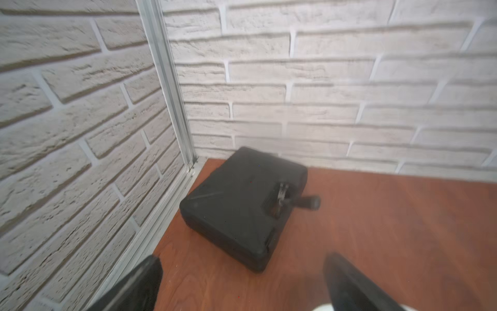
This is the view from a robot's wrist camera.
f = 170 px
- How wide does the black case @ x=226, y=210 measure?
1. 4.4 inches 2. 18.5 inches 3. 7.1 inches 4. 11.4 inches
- 3
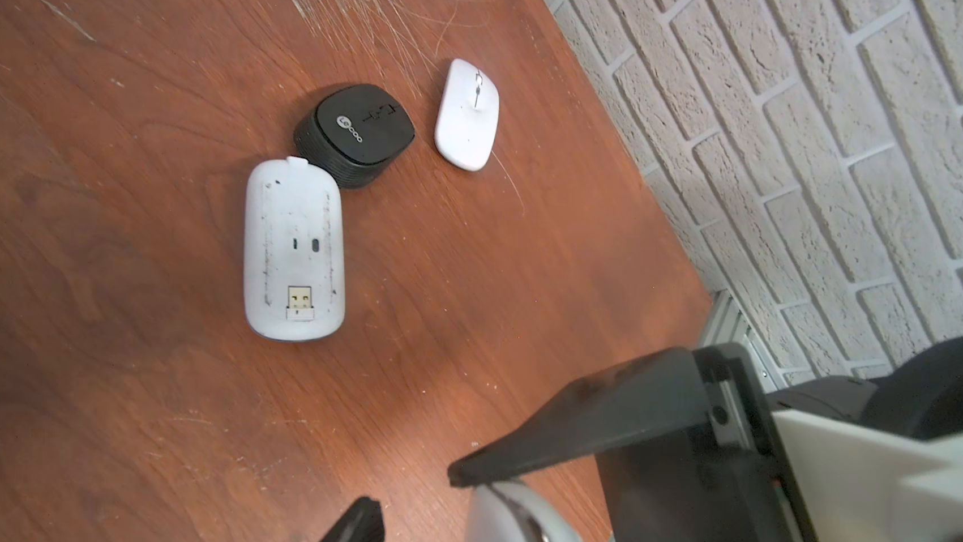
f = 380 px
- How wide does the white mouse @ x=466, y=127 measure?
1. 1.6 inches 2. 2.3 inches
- 2
